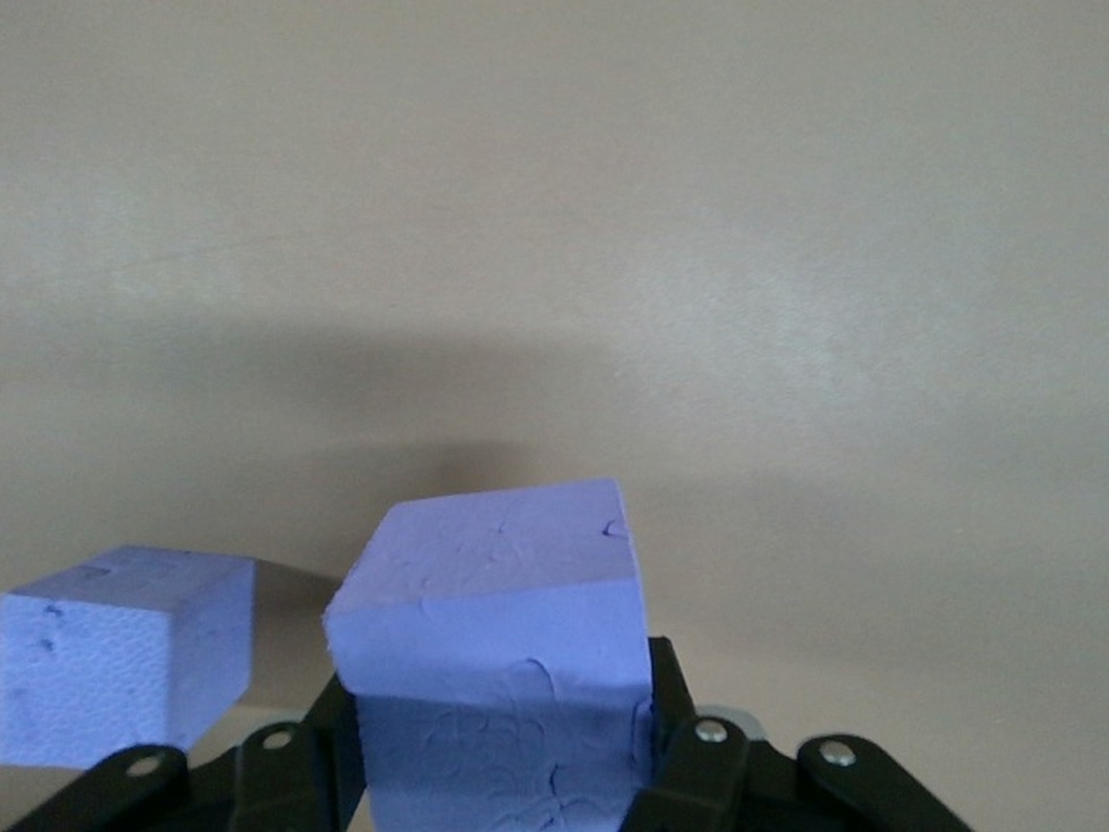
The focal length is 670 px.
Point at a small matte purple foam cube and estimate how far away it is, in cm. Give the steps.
Pixel: (487, 623)
Edges: (345, 684), (648, 650)
Apparent span = sqrt((648 - 345)**2 + (684 - 650)**2) = 305 px
Physical span ~ 5.8 cm
Distance = focal length * physical span / apparent span = 670 * 5.8 / 305 = 12.7 cm
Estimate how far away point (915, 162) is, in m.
0.267
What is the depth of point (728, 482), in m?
0.280
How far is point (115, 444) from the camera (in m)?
0.281
